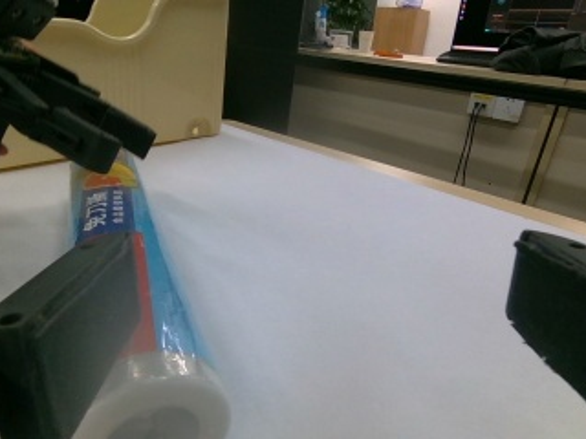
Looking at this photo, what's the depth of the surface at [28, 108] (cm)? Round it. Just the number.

21

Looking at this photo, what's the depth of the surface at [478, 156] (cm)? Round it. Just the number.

150

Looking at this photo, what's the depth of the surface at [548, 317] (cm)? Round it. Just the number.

8

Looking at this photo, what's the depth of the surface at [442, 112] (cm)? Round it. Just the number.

154

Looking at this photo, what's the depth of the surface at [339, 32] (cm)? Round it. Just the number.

237

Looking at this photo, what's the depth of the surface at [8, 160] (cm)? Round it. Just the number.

42

